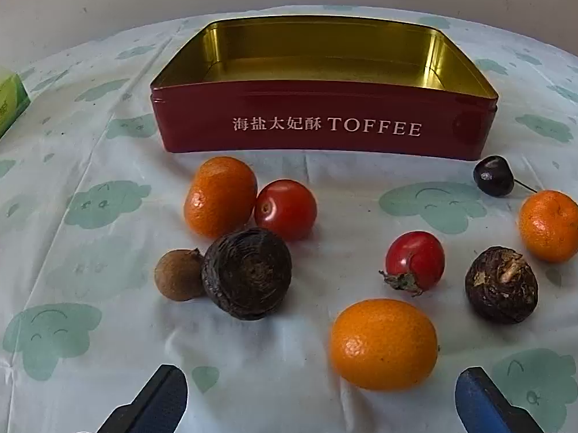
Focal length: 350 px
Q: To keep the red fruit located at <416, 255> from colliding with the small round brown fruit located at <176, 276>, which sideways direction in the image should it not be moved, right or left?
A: left
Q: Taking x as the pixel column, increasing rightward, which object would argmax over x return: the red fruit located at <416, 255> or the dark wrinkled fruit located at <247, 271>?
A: the red fruit
